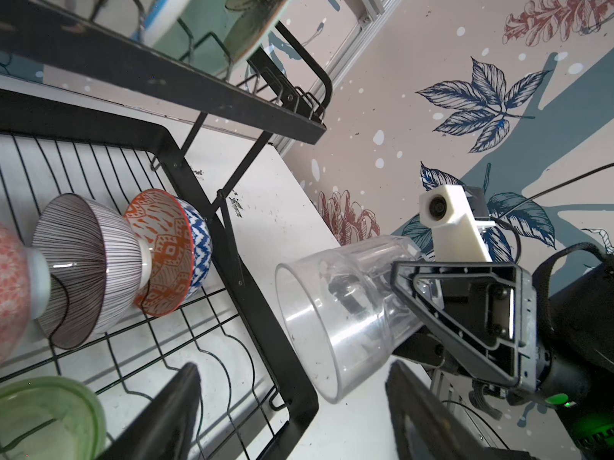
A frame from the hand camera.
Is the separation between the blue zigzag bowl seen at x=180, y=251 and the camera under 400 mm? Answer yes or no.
yes
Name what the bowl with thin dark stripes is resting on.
The black wire rack
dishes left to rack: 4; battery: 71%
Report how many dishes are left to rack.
4 dishes
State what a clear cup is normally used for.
Holding drinks
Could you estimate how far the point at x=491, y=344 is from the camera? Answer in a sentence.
From the viewpoint of this photo, the point at x=491, y=344 is 152 mm away.
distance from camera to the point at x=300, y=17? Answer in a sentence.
In this image, the depth of the point at x=300, y=17 is roughly 563 mm.
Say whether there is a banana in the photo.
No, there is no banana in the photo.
